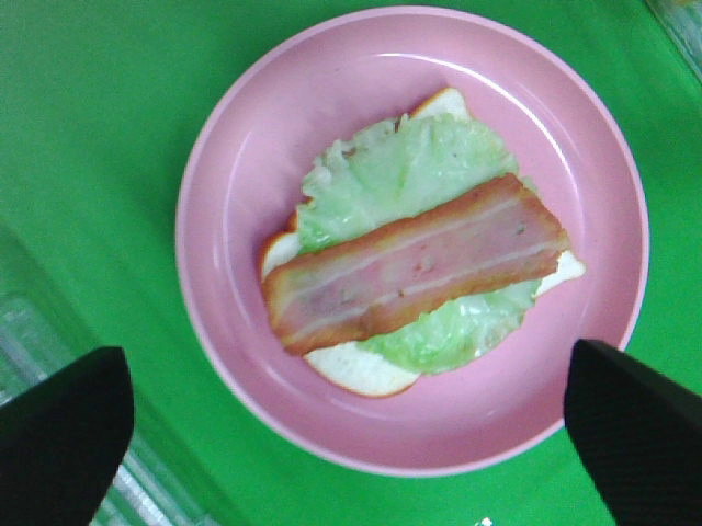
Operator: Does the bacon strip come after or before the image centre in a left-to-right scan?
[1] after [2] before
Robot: 1
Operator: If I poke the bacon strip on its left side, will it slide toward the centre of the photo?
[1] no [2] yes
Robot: 1
